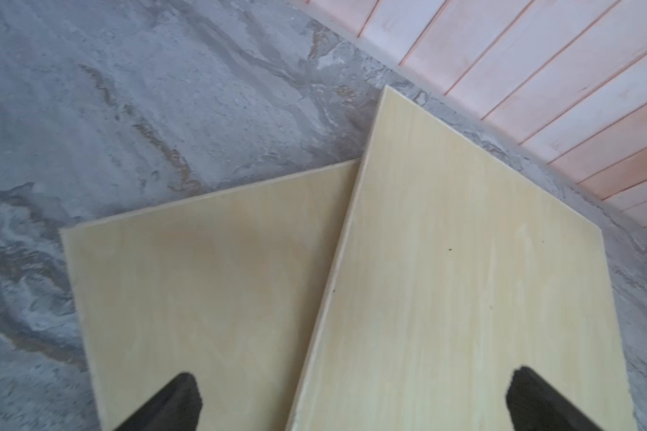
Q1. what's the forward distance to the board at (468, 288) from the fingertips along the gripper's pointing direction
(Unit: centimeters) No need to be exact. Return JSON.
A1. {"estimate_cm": 12}

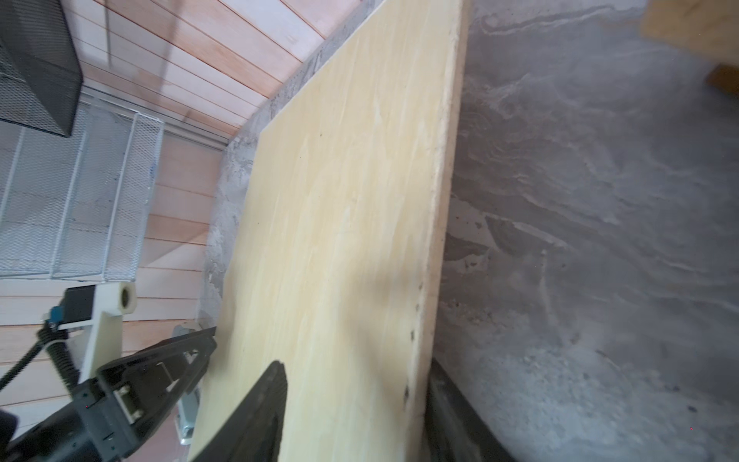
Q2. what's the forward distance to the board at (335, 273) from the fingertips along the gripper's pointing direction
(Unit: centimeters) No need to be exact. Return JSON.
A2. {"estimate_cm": 4}

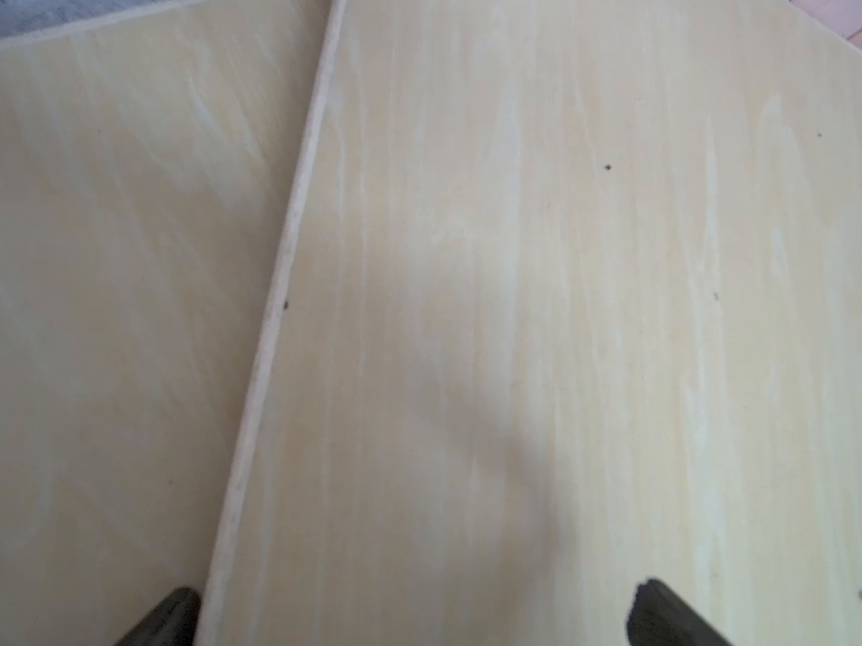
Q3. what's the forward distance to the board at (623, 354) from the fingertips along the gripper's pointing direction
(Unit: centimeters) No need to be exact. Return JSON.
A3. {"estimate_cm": 5}

